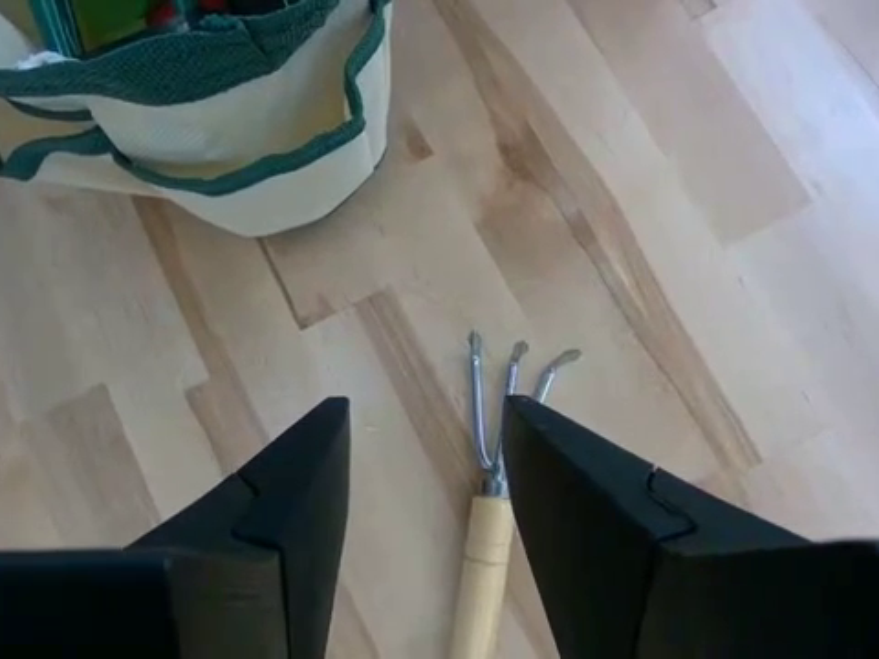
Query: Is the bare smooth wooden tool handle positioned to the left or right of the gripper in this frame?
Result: Right
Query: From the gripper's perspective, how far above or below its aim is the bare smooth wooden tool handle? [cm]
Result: Down by 9.4 cm
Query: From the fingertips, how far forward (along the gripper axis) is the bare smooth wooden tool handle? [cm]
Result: 9.1 cm
